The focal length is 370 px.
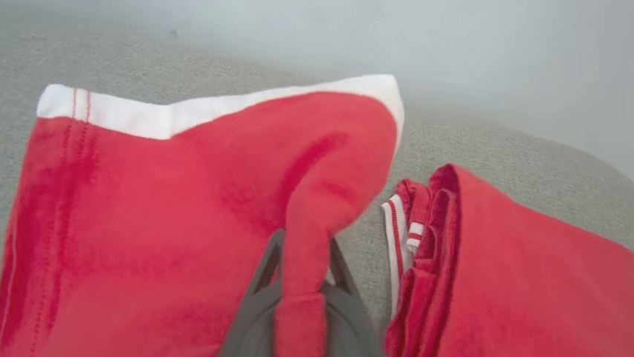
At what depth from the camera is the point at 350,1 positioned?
0.397m

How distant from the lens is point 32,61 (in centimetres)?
27.1

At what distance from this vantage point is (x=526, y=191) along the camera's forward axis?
26.4 centimetres

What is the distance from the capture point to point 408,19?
39.8 cm

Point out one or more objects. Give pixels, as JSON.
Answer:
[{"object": "garment", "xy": [175, 230]}]

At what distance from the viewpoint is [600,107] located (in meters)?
0.418

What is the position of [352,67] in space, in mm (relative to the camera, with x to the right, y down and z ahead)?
(40, -128, 448)

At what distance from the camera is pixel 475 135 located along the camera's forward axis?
0.295 m

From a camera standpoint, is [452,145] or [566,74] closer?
[452,145]

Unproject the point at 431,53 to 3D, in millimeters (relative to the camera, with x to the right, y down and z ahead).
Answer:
(124, -134, 418)

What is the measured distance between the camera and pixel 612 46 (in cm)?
37.2

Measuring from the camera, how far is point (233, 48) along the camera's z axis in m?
0.462

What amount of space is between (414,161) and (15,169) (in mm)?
248

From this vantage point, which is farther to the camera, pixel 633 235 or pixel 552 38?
pixel 552 38

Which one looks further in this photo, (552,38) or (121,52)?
(552,38)

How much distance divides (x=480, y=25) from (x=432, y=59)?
2.18 inches

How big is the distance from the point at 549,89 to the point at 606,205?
0.625 ft

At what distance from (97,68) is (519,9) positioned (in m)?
0.374
